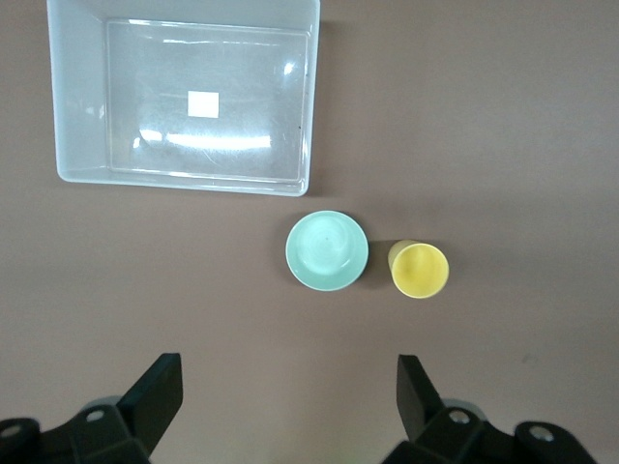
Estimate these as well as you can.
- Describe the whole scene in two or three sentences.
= A camera looks down on a plain beige-brown surface holding a translucent plastic bin, a small mint-green bowl and a yellow cup. The bin is at the upper left, partly cut off by the top of the picture, and the bowl and cup sit near the middle. Two black gripper fingers reach in from the bottom edge.
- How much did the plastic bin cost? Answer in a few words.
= Can't tell from the photo.
- Give the 3D distance separating the bowl near (327, 250) and the surface at (157, 26). I need it in centimeters. Number only.
= 41.0
- What depth does the camera see the surface at (42, 23) at, in centimeters? Number only.
= 53.2
- Who's closer to the camera, the surface at (157, 26) or the surface at (465, 326)?
= surface at (157, 26)
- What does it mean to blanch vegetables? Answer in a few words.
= Boil briefly, then cool in ice water.
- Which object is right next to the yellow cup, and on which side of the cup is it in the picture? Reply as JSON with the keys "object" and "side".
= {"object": "mint-green bowl", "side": "left"}
- What's the depth of the cup near (418, 269) in this frame, in centimeters? Number only.
= 57.2
